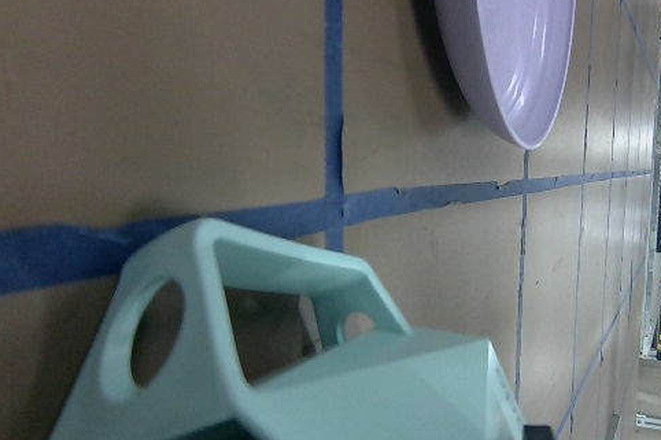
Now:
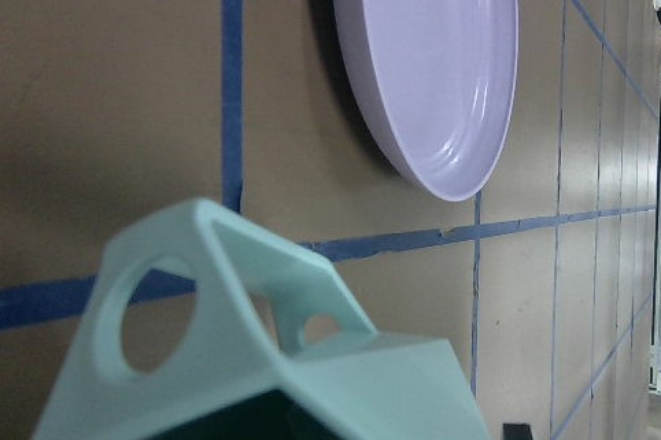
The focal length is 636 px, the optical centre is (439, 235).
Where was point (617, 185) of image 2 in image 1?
[626, 147]
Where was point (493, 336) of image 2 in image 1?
[533, 296]
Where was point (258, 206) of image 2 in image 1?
[356, 143]
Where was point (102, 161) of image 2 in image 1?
[219, 78]
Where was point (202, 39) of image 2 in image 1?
out of view
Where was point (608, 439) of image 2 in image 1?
[611, 401]
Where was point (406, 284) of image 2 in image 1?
[471, 238]
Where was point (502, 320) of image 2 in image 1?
[541, 279]
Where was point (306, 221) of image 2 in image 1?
[394, 164]
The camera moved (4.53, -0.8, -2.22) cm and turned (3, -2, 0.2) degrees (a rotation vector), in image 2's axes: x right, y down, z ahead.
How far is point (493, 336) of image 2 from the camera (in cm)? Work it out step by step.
Same point in image 1: (533, 296)
Lens distortion: small
Without the rotation = (533, 296) rotated by (-3, 2, -0.2) degrees = (557, 330)
Parallax in x = 557 - 493 = 64 px
Pixels from centre = 557 - 439 = 118 px
Depth = (focal length * move right - pixels from centre * move ahead) / parallax = (636 * 4.53 - 118 * (-2.22)) / 64 = (2881.08 - (-261.96)) / 64 = 3143.04 / 64 = 49.1 cm
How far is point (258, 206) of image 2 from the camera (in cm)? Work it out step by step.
Same point in image 1: (356, 143)
Lens distortion: small
Without the rotation = (356, 143) rotated by (-3, 2, -0.2) degrees = (379, 177)
Parallax in x = 379 - 258 = 121 px
Pixels from centre = 379 - 439 = -60 px
Depth = (focal length * move right - pixels from centre * move ahead) / parallax = (636 * 4.53 - (-60) * (-2.22)) / 121 = (2881.08 - 133.2) / 121 = 2747.88 / 121 = 22.7 cm
